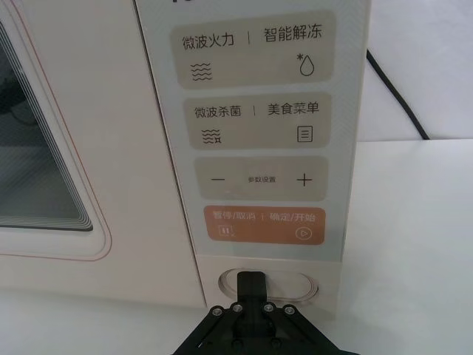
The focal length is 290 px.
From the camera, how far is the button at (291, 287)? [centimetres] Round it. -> 17 cm, roughly.
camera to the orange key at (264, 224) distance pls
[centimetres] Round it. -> Estimated at 14 cm.
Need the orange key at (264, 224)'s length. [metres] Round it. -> It comes to about 0.06 m.
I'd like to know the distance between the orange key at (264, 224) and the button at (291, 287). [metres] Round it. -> Close to 0.05 m.
